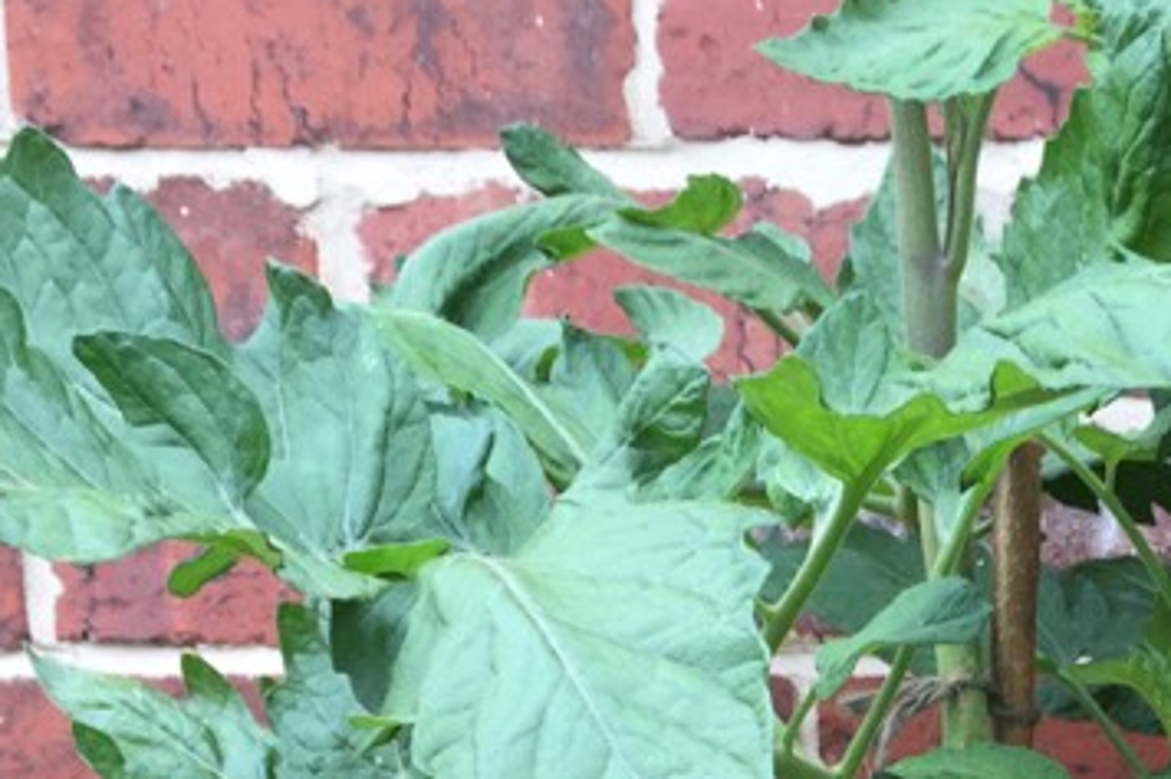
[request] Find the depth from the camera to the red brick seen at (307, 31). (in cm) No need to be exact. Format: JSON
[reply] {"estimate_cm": 122}
